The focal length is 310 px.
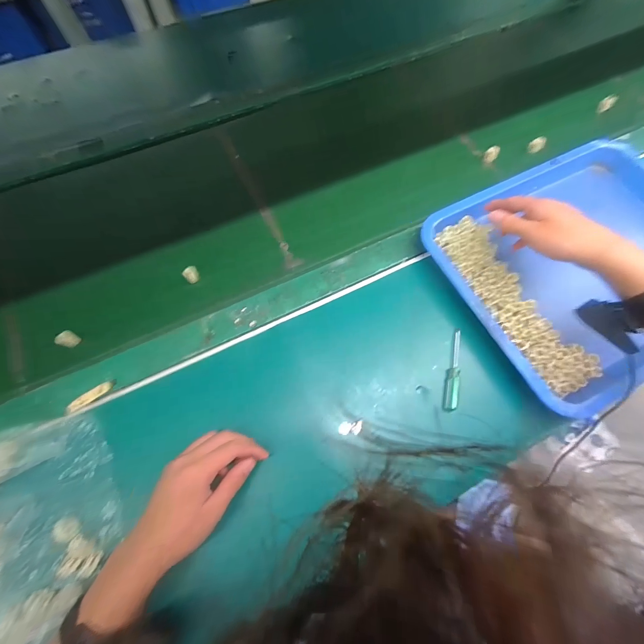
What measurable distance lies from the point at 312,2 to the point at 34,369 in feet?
4.476

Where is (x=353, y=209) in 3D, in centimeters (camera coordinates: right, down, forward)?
(8.1, -29.2, 80.7)

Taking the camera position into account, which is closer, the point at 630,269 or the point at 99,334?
the point at 630,269

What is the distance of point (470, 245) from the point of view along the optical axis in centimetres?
47.9

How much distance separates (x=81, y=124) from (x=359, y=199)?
2.044 feet

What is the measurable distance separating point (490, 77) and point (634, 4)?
0.454m

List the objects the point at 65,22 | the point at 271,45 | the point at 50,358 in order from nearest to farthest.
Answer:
the point at 50,358, the point at 65,22, the point at 271,45

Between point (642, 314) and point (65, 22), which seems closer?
point (642, 314)

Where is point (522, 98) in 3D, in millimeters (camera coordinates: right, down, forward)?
(544, -605, 844)

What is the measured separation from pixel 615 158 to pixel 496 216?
314 mm

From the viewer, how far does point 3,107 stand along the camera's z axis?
594 millimetres

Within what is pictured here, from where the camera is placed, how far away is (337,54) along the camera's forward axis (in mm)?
1172

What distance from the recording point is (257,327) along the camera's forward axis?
17.93 inches

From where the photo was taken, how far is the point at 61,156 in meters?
0.524

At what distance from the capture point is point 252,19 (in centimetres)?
143.4

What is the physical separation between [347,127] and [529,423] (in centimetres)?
72.1

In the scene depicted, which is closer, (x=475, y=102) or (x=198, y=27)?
(x=475, y=102)

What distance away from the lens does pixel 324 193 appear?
30.39 inches

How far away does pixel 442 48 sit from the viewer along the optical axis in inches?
27.05

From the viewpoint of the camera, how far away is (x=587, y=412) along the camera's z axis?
384mm

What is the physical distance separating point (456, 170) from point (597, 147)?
303 mm

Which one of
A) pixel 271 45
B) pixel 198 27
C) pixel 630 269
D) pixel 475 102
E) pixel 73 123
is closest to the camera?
pixel 630 269

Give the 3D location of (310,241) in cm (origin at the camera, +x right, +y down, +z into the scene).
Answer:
(-2.8, -19.9, 76.8)
